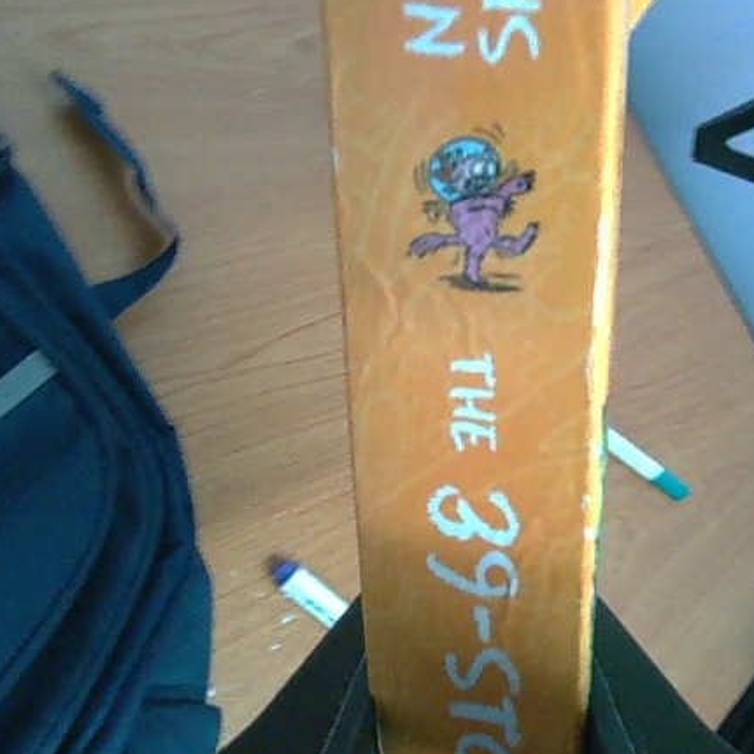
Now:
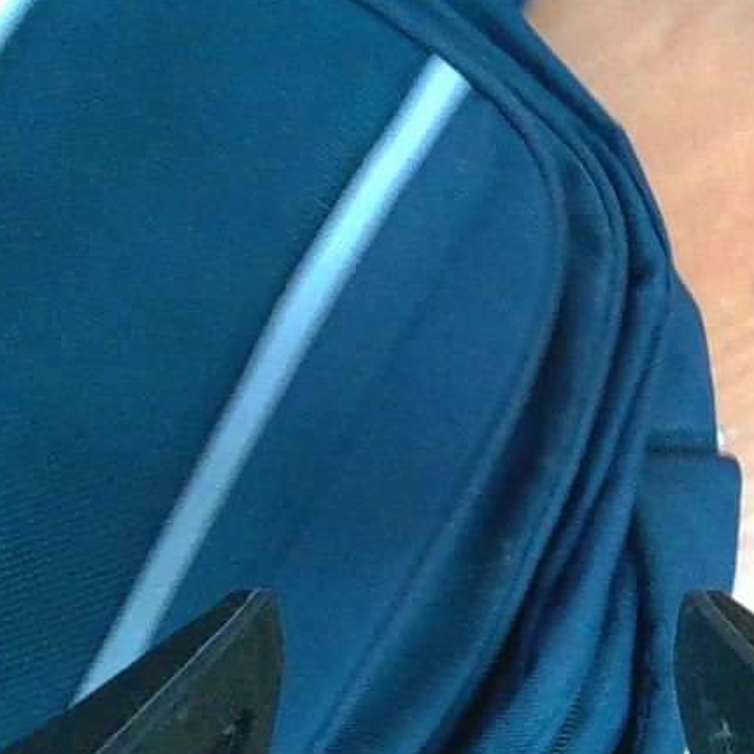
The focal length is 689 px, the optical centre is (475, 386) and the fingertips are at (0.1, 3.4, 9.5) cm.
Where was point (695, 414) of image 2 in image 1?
[192, 672]
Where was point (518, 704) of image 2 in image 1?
out of view
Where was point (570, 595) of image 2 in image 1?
out of view
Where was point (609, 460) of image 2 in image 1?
[108, 709]
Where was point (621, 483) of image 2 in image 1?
[116, 729]
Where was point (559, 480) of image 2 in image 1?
[56, 728]
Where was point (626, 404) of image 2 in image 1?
[135, 657]
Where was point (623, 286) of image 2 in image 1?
[152, 557]
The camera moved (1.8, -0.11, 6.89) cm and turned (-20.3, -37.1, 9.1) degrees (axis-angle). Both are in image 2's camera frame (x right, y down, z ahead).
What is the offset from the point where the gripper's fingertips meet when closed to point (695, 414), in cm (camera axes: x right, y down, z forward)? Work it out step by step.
In image 1: (192, 672)
Lens distortion: small, but there's too little parallax to triangulate reliably
Estimated depth ~ 21.0 cm
Right of the camera = (x - centre x) * depth / focal length = (695 - 475) * 21.0 / 689 = 6.7 cm
Down from the camera = (y - centre y) * depth / focal length = (414 - 386) * 21.0 / 689 = 0.9 cm
Offset = (right, down, depth) - fingertips = (6.7, 0.9, 21.0) - (0.1, 3.4, 9.5) = (6.6, -2.5, 11.5) cm
Between the fingers? no
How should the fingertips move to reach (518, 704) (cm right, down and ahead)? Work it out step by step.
In image 1: out of view, so can't triangulate
Estimated depth ~ 17.1 cm
Right of the camera = (x - centre x) * depth / focal length = (518 - 475) * 17.1 / 689 = 1.1 cm
Down from the camera = (y - centre y) * depth / focal length = (704 - 386) * 17.1 / 689 = 7.9 cm
Offset = (right, down, depth) - fingertips = (1.1, 7.9, 17.1) - (0.1, 3.4, 9.5) = (1.0, 4.5, 7.6) cm
Between the fingers? no
